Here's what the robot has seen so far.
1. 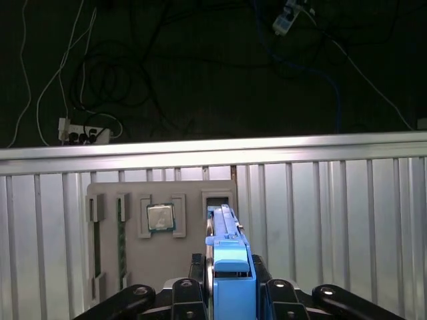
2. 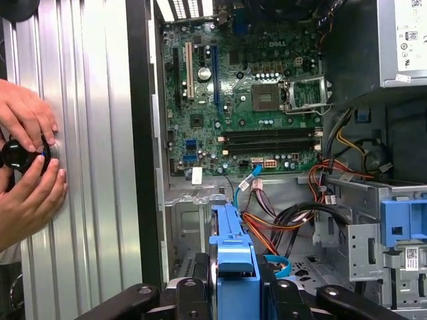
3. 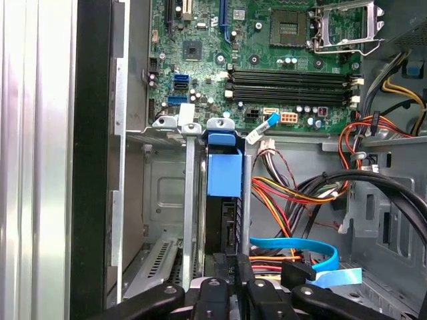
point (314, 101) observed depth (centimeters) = 30
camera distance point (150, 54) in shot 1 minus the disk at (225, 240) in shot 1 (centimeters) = 102
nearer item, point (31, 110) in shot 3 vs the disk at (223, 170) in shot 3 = disk at (223, 170) in shot 3
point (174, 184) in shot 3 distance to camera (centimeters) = 32
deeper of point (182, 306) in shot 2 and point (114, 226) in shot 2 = point (114, 226) in shot 2
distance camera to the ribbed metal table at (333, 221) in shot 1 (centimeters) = 38
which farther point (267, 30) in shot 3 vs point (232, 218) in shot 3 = point (267, 30) in shot 3
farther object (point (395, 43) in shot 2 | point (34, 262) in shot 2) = point (34, 262) in shot 2
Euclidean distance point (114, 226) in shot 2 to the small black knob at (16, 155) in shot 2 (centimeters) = 18
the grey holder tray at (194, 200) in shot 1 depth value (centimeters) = 36
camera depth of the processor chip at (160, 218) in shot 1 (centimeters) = 35
